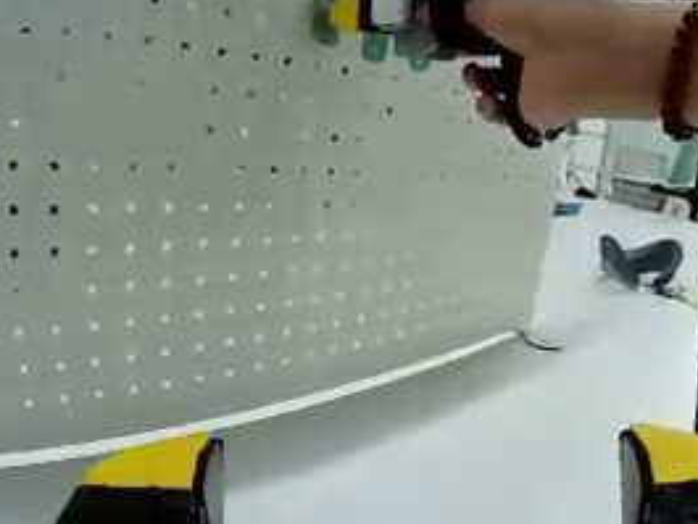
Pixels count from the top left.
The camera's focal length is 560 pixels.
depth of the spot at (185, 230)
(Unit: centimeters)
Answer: 36
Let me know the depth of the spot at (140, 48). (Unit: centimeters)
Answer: 30
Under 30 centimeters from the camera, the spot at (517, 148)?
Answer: nope
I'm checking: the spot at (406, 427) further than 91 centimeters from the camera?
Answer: nope
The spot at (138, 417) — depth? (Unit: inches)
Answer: 15
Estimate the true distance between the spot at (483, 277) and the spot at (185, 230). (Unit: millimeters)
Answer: 350
